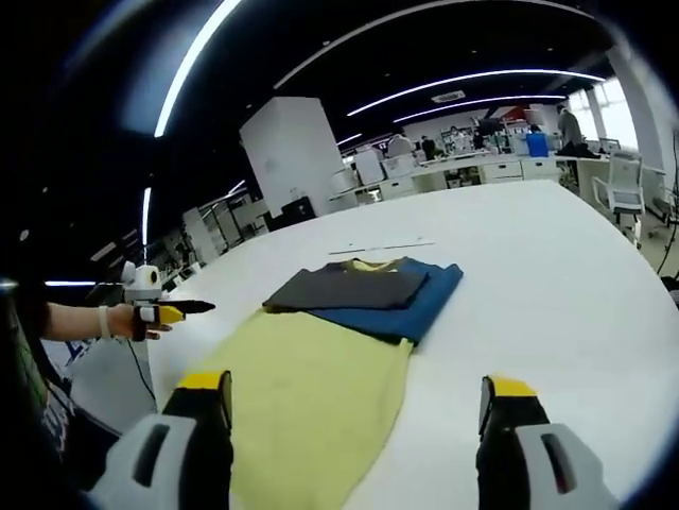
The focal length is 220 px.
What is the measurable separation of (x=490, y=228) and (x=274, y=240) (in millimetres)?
1092

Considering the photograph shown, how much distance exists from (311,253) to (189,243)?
5619 mm

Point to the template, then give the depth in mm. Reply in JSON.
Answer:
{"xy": [345, 289], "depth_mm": 375}

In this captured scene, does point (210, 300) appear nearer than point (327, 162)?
Yes

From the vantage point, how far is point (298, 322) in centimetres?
34.2

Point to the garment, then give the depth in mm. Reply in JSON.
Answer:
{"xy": [366, 292], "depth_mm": 343}

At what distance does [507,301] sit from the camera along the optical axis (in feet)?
0.714

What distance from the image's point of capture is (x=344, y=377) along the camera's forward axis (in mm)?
212

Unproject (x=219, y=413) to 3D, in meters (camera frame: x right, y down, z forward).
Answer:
(-0.052, 0.055, 0.062)

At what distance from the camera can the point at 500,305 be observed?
219 mm

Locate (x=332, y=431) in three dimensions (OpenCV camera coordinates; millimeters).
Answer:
(-18, 138, 156)

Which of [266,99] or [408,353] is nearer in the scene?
[408,353]

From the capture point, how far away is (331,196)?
2.760 meters

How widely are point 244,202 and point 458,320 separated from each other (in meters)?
5.857

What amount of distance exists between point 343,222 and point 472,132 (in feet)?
18.217

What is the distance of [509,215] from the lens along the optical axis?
1.407 feet

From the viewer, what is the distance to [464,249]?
0.371 meters

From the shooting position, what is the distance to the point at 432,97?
4.164 metres

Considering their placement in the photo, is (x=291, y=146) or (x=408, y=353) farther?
(x=291, y=146)
